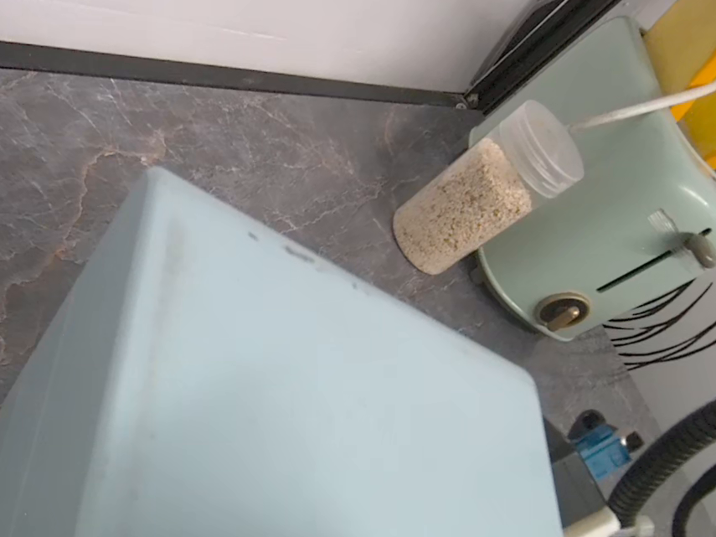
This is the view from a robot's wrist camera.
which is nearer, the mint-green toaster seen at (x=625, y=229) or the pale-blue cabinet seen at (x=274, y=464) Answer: pale-blue cabinet
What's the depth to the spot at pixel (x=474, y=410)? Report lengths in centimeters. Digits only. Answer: 15.7
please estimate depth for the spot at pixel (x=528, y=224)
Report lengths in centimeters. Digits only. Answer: 51.7
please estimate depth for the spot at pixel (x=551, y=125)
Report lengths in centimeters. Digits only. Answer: 47.3
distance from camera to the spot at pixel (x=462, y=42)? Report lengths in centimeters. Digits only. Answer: 73.9
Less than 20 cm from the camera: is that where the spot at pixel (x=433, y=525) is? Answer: Yes.
